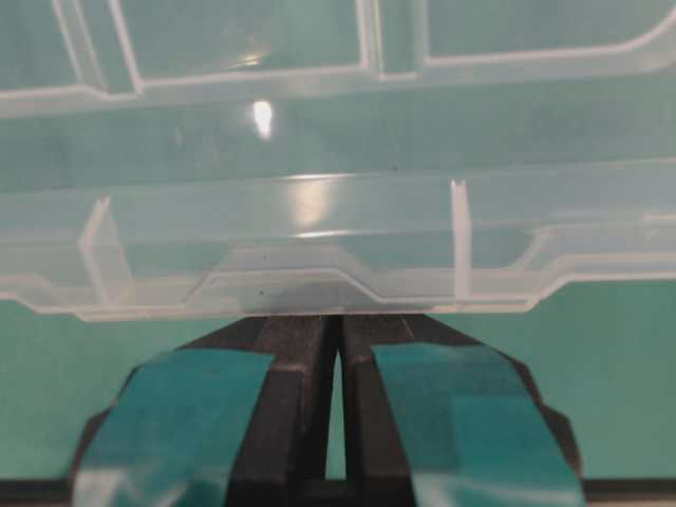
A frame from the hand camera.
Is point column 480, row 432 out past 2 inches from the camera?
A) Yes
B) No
A)
